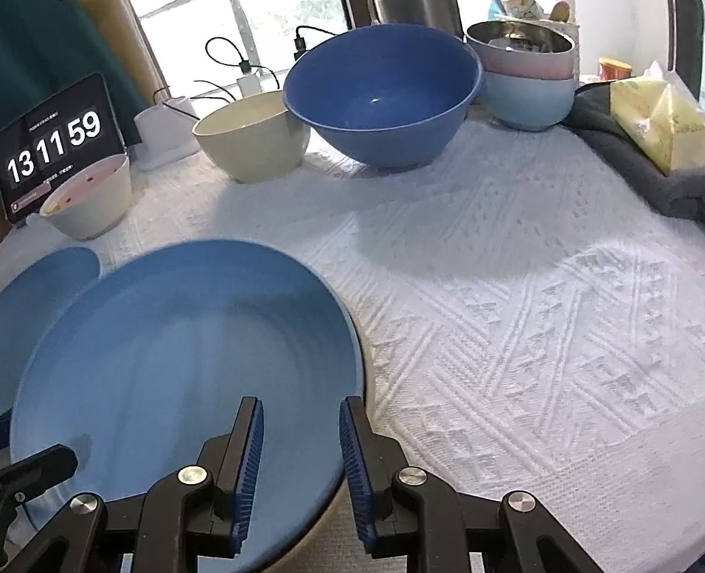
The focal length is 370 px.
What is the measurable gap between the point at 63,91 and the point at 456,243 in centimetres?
61.7

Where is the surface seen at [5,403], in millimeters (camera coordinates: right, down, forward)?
(-268, 89, 175)

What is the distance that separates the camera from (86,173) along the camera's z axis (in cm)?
34.9

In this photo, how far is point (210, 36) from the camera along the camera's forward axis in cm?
153.9

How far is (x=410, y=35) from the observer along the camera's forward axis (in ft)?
0.932

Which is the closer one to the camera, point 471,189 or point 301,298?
point 301,298

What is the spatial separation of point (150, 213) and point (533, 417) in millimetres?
378

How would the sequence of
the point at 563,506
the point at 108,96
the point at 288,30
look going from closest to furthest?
1. the point at 563,506
2. the point at 108,96
3. the point at 288,30

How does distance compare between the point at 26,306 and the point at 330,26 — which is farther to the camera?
the point at 330,26

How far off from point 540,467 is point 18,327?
1.353 feet

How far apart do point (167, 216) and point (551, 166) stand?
1.206 ft

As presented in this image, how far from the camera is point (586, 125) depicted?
0.306 metres

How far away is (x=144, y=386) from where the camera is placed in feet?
0.542

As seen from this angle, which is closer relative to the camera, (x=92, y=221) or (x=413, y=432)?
(x=413, y=432)

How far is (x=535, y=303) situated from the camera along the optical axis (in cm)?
18.7

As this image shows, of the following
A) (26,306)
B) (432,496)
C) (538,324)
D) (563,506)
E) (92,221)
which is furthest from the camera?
(92,221)

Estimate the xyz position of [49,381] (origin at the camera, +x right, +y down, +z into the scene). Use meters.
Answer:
(-0.171, 0.052, 0.149)

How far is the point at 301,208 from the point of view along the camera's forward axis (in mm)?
289

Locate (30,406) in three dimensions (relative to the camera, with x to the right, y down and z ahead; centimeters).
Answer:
(-17.6, 6.5, 13.3)

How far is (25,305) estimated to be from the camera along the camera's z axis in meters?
0.251

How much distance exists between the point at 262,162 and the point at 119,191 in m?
0.162

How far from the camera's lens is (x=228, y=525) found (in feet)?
0.195

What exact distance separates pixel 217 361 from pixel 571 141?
0.383m
